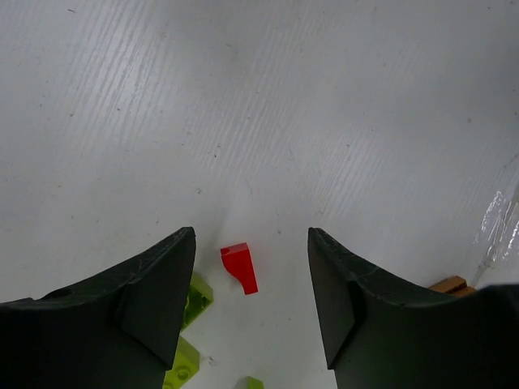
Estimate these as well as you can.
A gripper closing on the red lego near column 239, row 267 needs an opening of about 1.7 centimeters.
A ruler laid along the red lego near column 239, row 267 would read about 3.4 centimeters.
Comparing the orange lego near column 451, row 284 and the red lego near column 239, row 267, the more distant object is the orange lego.
